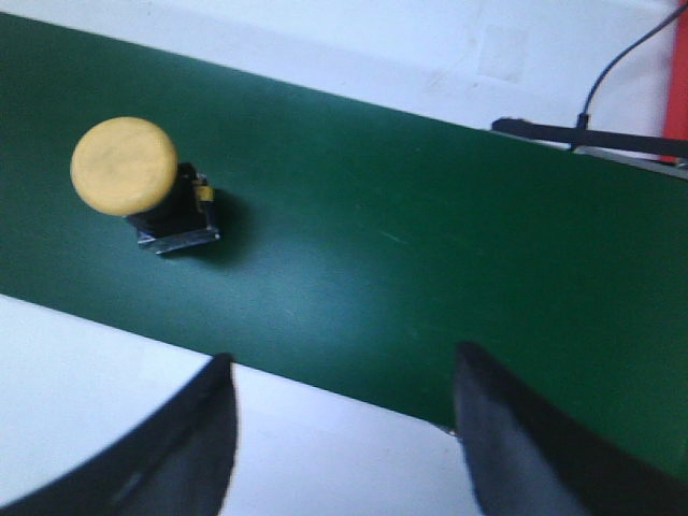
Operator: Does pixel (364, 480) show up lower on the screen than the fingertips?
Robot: yes
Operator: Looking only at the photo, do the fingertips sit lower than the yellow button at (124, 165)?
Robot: yes
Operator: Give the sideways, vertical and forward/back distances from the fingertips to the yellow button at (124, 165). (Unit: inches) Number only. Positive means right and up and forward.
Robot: -3.1, 1.2, 3.6
